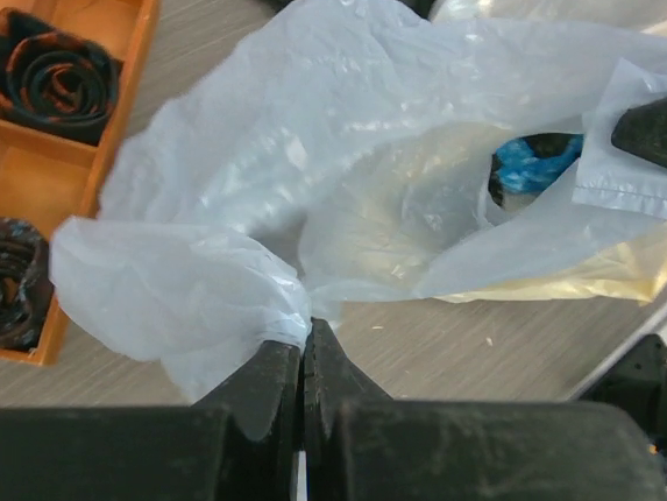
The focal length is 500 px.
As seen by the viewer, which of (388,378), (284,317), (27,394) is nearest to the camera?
(284,317)

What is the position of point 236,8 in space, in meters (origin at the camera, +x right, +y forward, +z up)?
(-0.099, 0.515, 0.247)

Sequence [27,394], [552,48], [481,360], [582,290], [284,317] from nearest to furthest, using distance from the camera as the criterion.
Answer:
[284,317], [552,48], [27,394], [582,290], [481,360]

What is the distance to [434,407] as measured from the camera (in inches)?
1.36

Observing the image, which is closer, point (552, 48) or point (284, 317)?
point (284, 317)

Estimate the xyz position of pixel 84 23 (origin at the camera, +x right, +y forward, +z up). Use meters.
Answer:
(-0.232, 0.459, 0.211)

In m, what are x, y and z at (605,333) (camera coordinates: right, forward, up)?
(0.303, 0.570, -0.093)

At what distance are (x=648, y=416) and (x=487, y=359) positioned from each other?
0.154m

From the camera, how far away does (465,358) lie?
515 millimetres

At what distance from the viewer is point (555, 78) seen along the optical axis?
0.214 m

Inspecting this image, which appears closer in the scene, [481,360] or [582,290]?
[582,290]

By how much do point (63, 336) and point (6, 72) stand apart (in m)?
0.211

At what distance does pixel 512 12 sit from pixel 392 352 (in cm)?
30.9

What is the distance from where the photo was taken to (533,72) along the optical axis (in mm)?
221

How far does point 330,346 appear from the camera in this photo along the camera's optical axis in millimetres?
113

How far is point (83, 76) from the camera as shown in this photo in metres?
0.413

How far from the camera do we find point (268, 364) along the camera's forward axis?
10.0 centimetres

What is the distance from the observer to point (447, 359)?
0.508 metres

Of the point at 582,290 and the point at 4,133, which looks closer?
the point at 4,133

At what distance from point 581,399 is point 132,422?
60.2 cm

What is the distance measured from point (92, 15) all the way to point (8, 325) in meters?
0.297

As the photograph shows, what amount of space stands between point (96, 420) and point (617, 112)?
0.692 ft

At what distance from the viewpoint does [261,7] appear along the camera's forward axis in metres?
0.523
